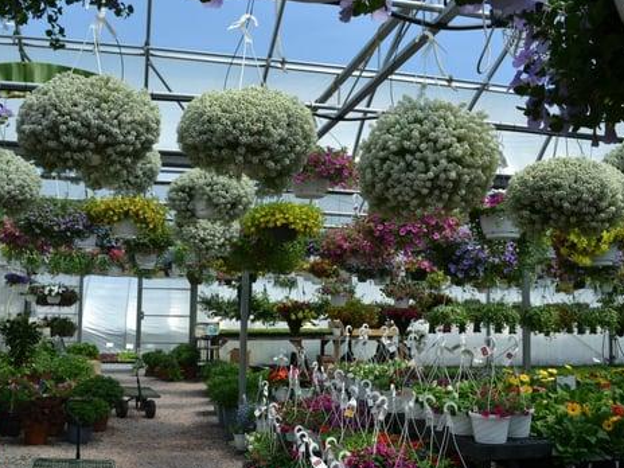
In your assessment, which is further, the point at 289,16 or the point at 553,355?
the point at 553,355

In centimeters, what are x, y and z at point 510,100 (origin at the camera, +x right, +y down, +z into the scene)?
(248, -168, 972)

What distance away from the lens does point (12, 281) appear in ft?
42.6

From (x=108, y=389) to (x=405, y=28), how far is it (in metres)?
5.04

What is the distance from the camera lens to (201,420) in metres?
9.10

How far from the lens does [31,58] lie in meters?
7.99

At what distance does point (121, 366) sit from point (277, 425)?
42.7ft

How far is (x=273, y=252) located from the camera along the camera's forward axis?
663 centimetres

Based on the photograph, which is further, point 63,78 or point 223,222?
point 223,222

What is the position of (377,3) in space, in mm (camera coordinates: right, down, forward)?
(132, -468, 1567)

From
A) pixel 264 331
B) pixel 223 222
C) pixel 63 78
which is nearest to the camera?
pixel 63 78

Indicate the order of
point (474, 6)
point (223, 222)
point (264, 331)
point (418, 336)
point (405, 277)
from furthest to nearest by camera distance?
point (264, 331)
point (405, 277)
point (223, 222)
point (418, 336)
point (474, 6)

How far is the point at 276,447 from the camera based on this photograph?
5012mm

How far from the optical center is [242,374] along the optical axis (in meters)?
7.25

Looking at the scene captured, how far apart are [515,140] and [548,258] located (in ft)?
6.47

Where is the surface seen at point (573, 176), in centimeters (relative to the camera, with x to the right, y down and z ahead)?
(138, -30, 410)

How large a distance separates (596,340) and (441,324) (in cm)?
1076

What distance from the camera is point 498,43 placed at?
25.5ft

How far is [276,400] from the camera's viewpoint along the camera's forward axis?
694 cm

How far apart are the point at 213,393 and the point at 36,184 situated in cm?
404

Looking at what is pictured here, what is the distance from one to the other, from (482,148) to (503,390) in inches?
60.8

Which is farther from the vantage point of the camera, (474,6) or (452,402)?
(452,402)

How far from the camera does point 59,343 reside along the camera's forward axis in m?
12.2
